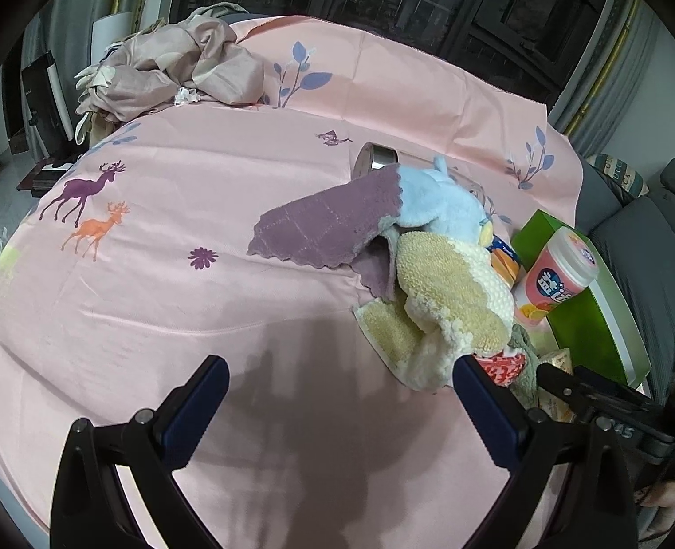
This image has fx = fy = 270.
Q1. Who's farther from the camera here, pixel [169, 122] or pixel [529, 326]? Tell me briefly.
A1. Probably pixel [169, 122].

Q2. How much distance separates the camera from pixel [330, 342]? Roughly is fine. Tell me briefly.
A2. Around 18 cm.

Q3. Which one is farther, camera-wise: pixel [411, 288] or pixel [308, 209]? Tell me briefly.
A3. Pixel [308, 209] is deeper.

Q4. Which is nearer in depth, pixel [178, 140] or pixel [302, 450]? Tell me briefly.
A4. Closer: pixel [302, 450]

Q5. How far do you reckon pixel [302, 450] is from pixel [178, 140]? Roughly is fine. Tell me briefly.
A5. Roughly 37 cm in a straight line.

